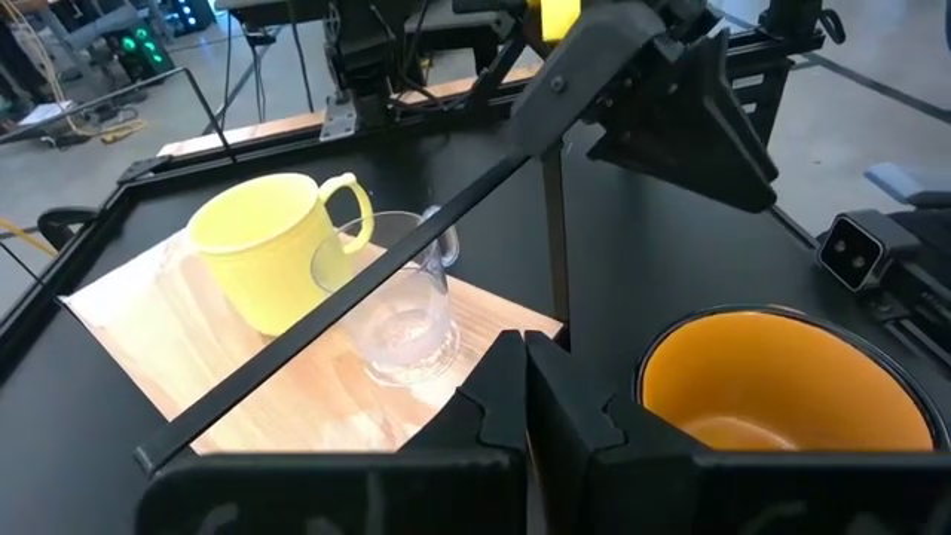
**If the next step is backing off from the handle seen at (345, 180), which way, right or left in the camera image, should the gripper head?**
right

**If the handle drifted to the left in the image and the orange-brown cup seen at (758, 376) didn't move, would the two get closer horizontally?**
no

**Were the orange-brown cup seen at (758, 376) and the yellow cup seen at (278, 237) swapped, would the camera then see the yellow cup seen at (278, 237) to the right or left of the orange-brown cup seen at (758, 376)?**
right

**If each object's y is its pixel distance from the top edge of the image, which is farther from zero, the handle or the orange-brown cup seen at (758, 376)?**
the orange-brown cup

